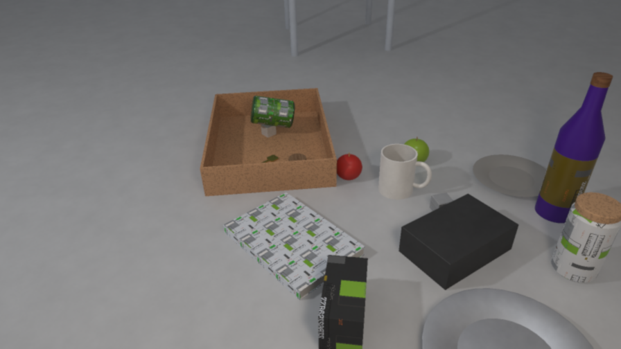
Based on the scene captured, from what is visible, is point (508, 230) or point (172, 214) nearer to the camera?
point (508, 230)

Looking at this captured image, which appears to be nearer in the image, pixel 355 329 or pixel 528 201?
pixel 355 329

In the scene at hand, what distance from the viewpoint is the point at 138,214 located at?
968 mm

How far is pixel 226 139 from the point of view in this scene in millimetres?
1226

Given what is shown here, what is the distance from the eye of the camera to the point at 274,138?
4.021 feet

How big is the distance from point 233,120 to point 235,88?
246mm

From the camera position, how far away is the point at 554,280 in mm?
786

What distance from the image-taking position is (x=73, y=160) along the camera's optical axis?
3.798 ft

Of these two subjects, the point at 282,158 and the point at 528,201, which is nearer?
the point at 528,201

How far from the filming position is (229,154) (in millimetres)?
1161

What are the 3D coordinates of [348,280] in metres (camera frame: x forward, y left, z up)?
(0.696, -0.060, -0.165)

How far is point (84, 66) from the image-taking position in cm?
174.3

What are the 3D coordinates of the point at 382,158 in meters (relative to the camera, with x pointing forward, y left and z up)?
(0.958, -0.155, 0.035)

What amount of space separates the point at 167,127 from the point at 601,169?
1.137 metres

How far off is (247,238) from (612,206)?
0.627 metres

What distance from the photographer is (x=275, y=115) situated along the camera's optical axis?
117.3cm

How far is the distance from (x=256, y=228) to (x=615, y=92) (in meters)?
1.257

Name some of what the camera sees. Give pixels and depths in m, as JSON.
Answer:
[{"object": "box", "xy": [457, 239], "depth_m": 0.786}, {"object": "plate", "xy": [510, 174], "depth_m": 1.050}, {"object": "cube", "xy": [268, 130], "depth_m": 1.219}]
